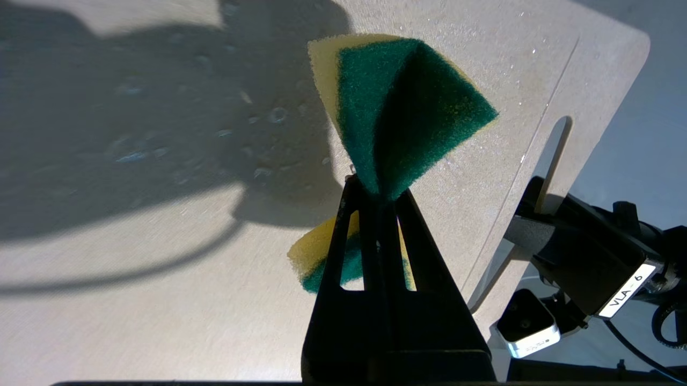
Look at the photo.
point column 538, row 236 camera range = 0.221m.
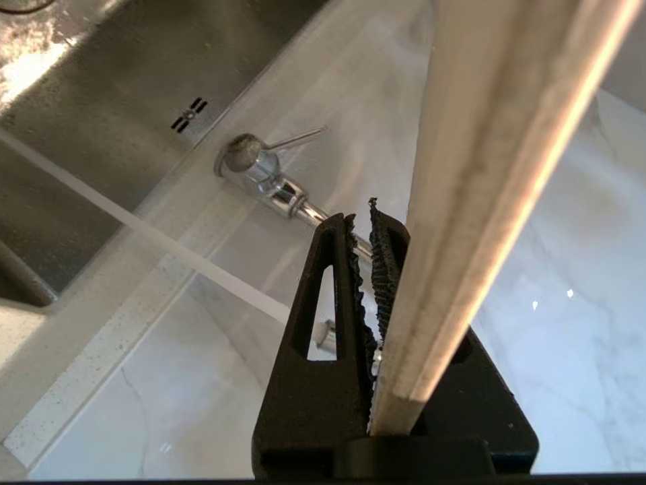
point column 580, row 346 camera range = 0.517m.
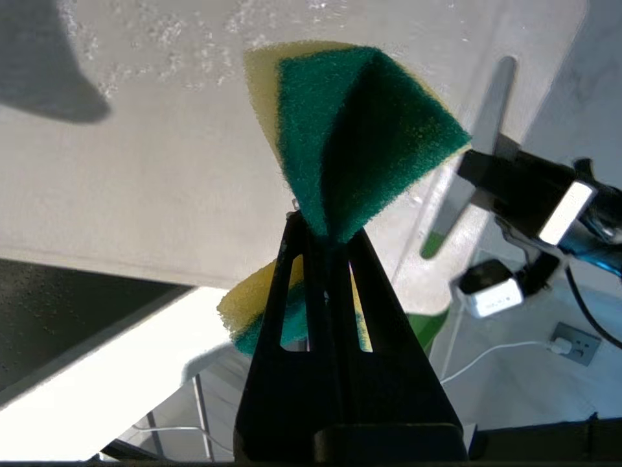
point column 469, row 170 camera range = 0.318m.
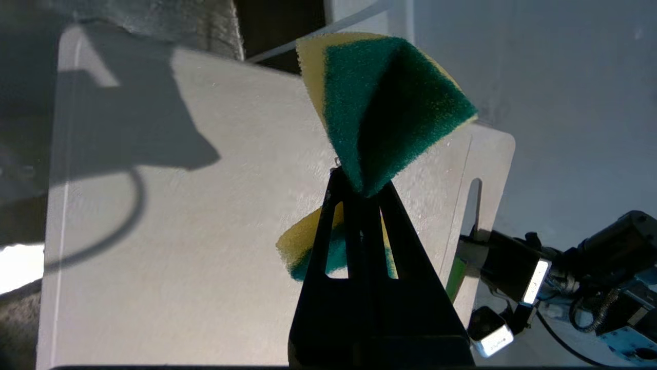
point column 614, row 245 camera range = 0.337m.
